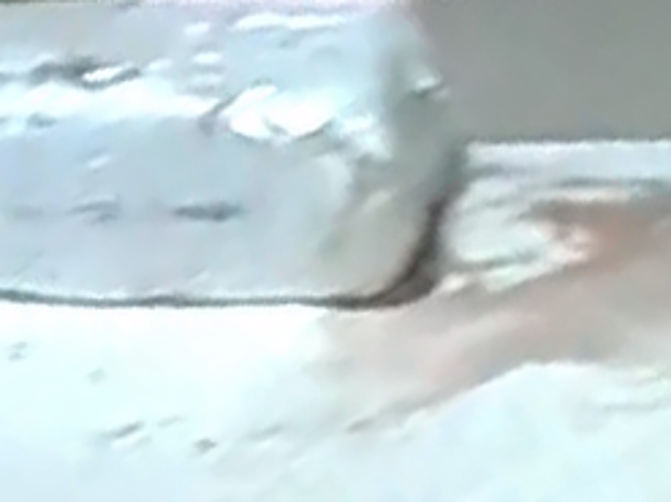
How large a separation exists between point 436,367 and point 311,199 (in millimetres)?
88

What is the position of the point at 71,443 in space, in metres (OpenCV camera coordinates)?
(-0.107, 0.078, 0.759)

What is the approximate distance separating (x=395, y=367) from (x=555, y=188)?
149 mm

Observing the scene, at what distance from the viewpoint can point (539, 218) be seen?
2.880 feet

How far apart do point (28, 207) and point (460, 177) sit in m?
0.207

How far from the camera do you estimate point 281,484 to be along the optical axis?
28.82 inches

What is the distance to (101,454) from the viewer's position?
2.478 feet

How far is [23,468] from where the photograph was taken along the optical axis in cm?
75.1

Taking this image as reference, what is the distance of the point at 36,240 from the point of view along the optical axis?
0.823 meters

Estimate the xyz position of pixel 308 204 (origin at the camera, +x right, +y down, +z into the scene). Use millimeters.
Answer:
(-11, -19, 793)

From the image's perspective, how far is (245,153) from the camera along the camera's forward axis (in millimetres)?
782

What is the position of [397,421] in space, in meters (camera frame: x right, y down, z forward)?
(0.025, 0.069, 0.758)

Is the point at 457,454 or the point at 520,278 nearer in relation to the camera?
the point at 457,454

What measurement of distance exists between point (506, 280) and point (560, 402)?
0.091 m

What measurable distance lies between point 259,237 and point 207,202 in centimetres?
2.9

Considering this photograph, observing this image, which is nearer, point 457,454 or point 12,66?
point 457,454

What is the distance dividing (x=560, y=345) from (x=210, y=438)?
15.5cm

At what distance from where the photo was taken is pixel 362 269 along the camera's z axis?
806mm

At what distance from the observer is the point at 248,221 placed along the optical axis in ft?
2.646

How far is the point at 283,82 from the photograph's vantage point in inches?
30.93
